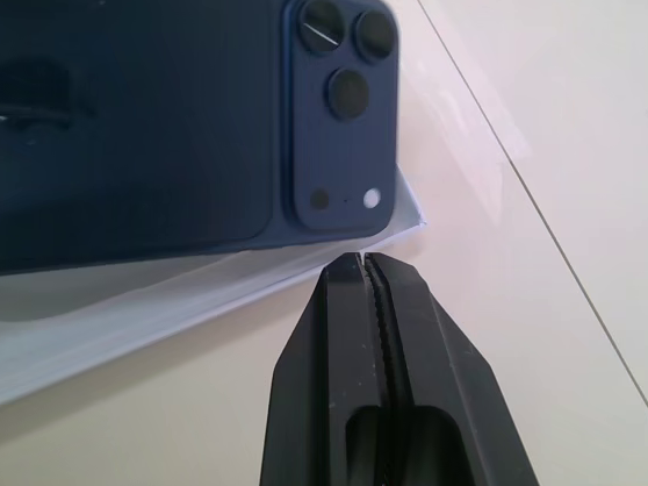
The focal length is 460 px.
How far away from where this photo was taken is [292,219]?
140 mm

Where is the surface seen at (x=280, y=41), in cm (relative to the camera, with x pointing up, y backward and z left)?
(5.8, -13.0, 1.2)

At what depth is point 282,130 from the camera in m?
0.134

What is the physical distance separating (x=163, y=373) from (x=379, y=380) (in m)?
0.103

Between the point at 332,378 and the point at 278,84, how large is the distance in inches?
3.81

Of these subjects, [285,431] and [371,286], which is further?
[371,286]

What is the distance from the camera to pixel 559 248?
9.67 inches

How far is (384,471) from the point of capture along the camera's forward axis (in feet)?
0.212

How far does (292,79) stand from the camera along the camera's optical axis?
0.133 meters

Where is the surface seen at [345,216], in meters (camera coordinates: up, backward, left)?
(0.009, -0.151, -0.007)

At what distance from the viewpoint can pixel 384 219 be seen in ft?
0.534

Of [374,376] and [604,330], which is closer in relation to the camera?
[374,376]

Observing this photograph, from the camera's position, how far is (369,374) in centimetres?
6.1

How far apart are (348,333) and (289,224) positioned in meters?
0.077

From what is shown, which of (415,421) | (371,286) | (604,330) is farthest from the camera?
(604,330)

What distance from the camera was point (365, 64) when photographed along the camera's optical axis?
147mm

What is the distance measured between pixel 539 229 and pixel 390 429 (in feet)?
0.694

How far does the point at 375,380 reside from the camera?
6.1 cm

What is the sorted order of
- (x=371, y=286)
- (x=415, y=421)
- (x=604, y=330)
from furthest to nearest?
1. (x=604, y=330)
2. (x=371, y=286)
3. (x=415, y=421)

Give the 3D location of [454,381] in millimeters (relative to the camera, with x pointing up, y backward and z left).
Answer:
(-19, -61, -17)

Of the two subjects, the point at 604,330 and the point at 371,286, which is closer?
the point at 371,286

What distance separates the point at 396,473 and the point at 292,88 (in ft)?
0.348

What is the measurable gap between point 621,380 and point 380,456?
0.787 ft
